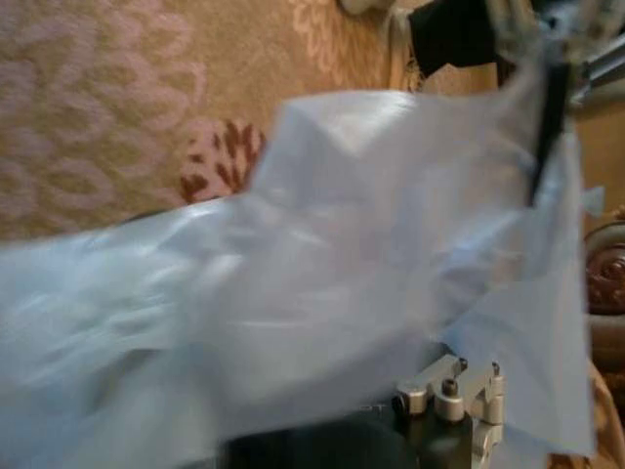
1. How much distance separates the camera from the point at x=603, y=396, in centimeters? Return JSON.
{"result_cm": 65}
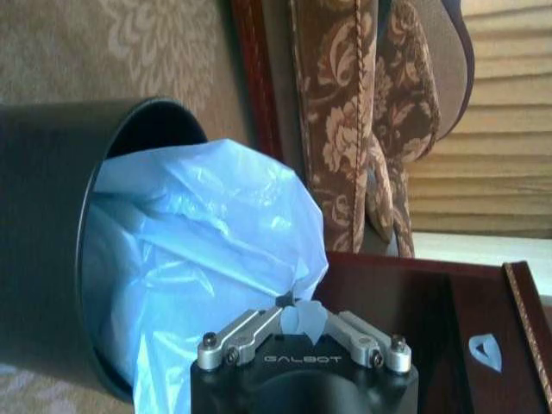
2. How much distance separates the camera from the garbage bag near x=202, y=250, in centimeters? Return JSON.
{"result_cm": 24}
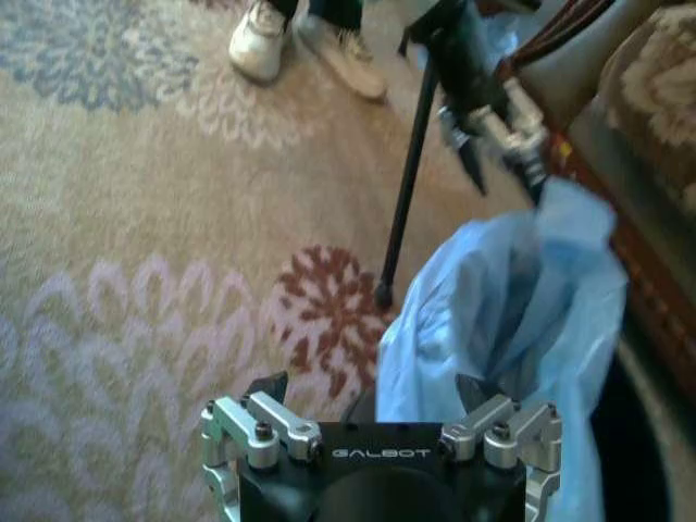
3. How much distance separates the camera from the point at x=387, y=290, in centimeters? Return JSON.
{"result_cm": 61}
